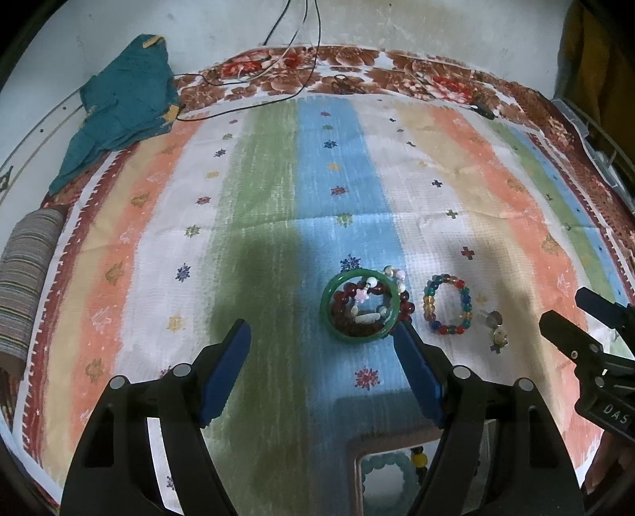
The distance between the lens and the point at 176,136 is 426 millimeters.
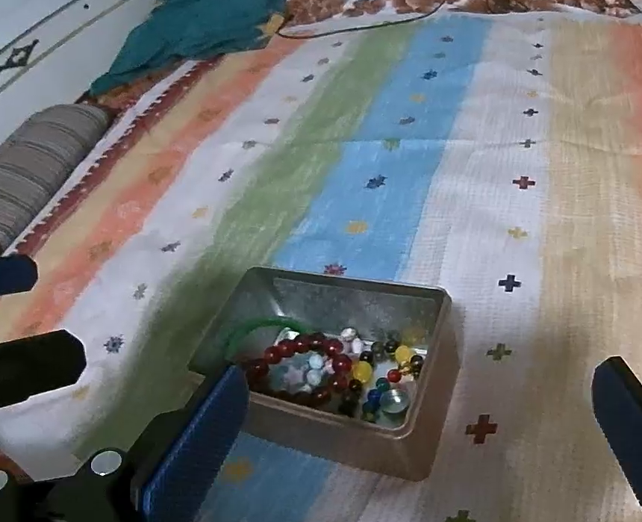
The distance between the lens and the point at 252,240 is 437 millimeters.
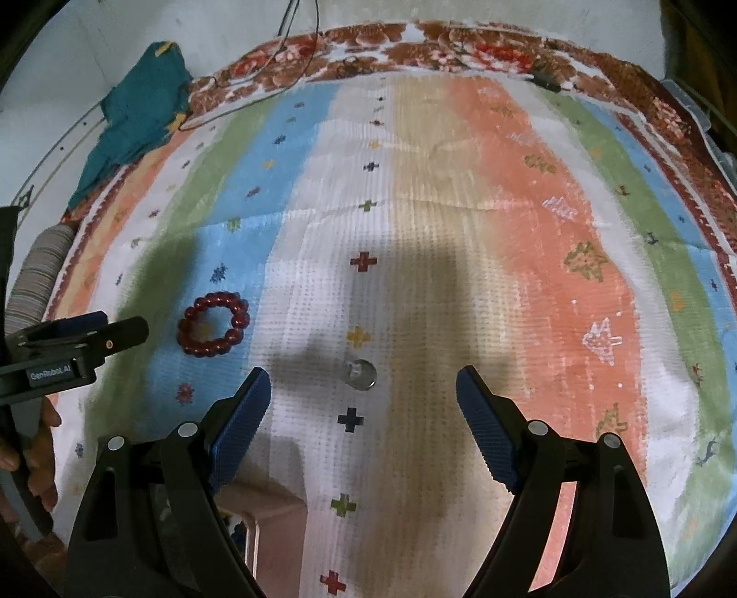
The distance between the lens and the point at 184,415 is 182 millimeters.
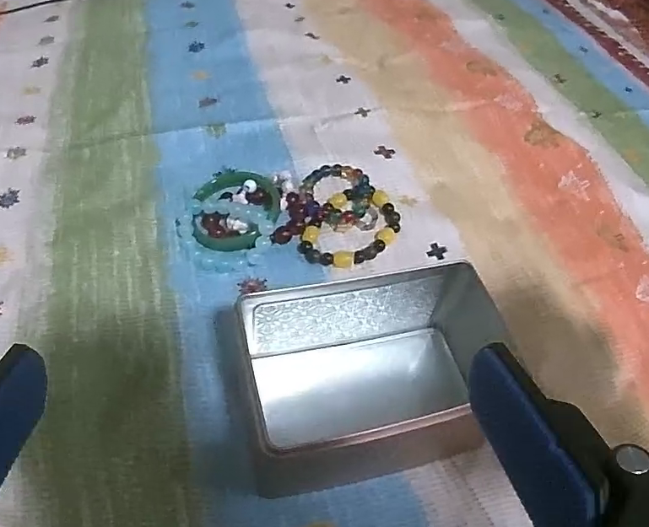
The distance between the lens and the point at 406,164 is 458 millimeters.
